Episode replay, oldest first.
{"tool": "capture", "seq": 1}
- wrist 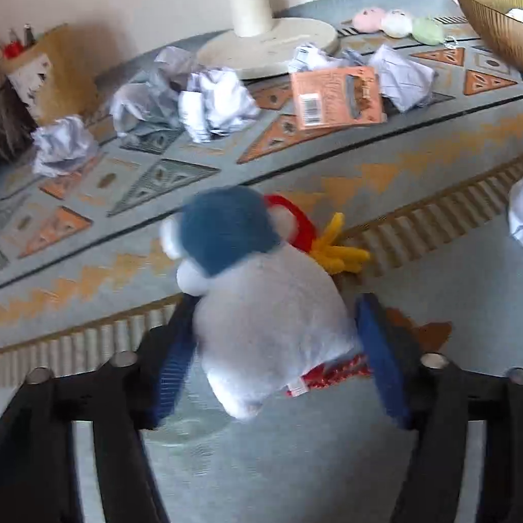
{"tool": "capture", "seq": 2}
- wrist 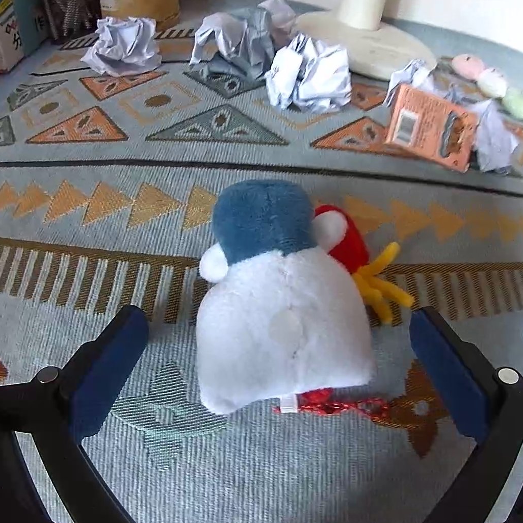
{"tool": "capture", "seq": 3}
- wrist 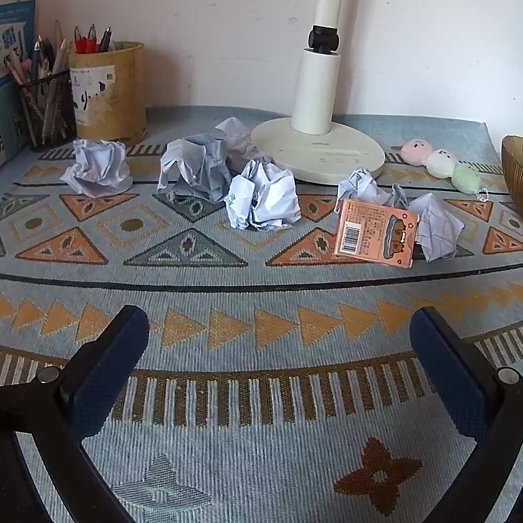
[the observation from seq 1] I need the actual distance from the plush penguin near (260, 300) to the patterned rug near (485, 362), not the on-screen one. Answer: Roughly 101 millimetres.
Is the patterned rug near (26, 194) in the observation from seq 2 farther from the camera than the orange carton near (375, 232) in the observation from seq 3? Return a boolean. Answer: False
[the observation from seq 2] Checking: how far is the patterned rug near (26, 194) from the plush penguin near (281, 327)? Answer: Roughly 164 millimetres.
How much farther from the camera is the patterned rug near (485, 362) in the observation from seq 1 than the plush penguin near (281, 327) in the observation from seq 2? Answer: 20 millimetres.
